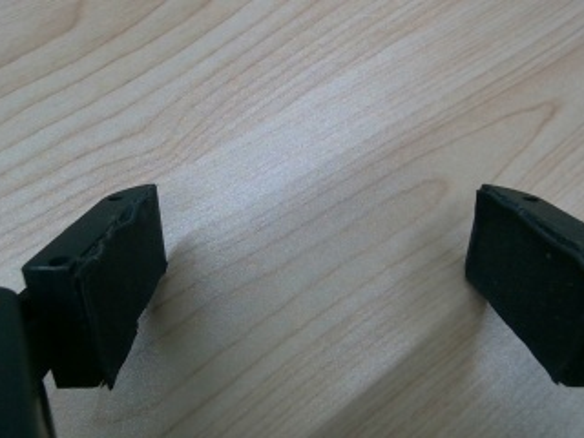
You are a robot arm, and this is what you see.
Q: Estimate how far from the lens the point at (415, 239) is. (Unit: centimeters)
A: Its depth is about 10.5 cm.
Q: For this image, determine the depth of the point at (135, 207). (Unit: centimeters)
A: Maybe 7.8 cm.
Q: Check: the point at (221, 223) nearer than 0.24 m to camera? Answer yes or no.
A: yes
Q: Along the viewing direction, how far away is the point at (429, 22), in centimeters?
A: Looks like 13.8 cm.
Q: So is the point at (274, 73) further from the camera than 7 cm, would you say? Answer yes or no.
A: yes
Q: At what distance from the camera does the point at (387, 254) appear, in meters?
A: It's 0.103 m away.
